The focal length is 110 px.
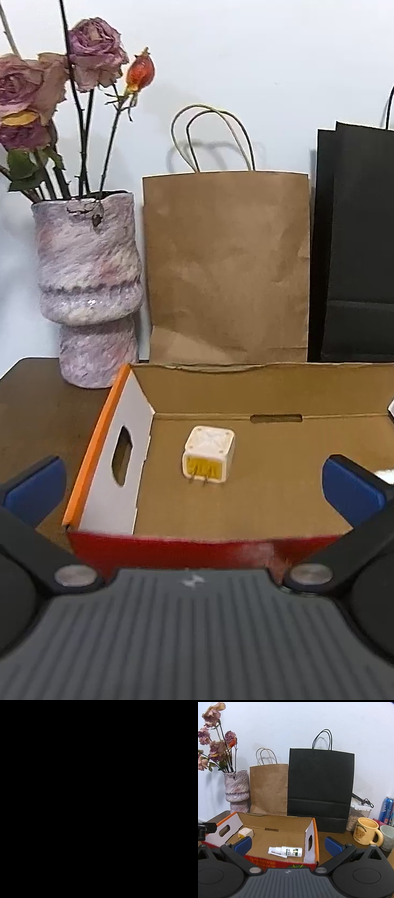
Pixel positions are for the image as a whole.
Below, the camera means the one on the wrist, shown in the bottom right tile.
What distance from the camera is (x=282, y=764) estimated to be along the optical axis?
1.617ft

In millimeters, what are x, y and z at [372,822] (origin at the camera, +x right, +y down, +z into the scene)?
(333, 89, 395)

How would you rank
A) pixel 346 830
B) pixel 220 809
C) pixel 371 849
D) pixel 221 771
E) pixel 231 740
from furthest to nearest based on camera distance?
pixel 220 809, pixel 221 771, pixel 346 830, pixel 231 740, pixel 371 849

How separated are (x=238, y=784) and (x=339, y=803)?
0.467 m

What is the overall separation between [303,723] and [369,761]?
1.242ft

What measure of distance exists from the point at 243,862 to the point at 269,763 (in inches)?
21.95

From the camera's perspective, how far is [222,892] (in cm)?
2.8

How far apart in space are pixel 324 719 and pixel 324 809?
44.6cm

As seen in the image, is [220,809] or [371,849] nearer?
[371,849]

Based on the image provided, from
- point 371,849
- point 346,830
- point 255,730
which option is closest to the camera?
point 371,849

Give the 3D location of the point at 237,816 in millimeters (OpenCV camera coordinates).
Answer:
(-258, 67, 440)

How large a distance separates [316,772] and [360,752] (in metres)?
0.283

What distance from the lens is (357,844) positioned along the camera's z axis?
0.364 metres

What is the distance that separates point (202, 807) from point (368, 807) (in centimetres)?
118.8

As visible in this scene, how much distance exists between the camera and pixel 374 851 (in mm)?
71

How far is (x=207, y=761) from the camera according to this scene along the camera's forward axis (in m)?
0.397

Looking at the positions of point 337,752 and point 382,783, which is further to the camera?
point 382,783

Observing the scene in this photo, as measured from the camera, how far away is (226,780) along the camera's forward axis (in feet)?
1.552

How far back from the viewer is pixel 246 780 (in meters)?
0.531

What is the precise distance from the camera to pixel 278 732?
0.500 meters

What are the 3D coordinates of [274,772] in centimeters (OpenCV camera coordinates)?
(-9.8, -13.0, 49.9)

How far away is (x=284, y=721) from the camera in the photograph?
478 mm

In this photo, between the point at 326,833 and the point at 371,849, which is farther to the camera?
the point at 326,833
